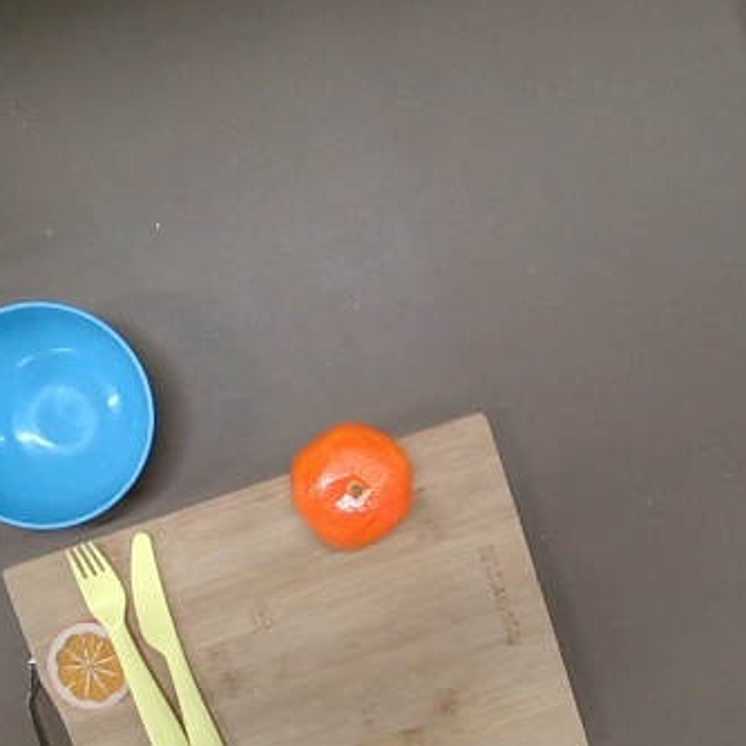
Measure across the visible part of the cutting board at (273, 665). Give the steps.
True size: about 32.2 cm
Edge pixels: (67, 732), (537, 581)
Apparent size = sqrt((537 - 67)^2 + (732 - 581)^2) = 494 px
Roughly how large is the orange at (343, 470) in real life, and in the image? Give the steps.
True size: about 6.9 cm
Edge pixels: (318, 436), (389, 531)
Apparent size = sqrt((389 - 318)^2 + (531 - 436)^2) = 119 px
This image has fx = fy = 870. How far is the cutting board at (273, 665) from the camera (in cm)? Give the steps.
Depth = focal length * true size / apparent size = 870 * 32.2 / 494 = 56.7 cm
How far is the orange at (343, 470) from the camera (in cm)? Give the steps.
Depth = focal length * true size / apparent size = 870 * 6.9 / 119 = 50.4 cm
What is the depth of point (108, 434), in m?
0.548
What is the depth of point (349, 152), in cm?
55.5
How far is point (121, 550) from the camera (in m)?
0.557
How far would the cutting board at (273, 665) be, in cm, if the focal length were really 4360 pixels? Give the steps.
Depth = focal length * true size / apparent size = 4360 * 32.2 / 494 = 284.2 cm
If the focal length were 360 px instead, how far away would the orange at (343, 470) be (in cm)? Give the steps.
Depth = focal length * true size / apparent size = 360 * 6.9 / 119 = 20.9 cm
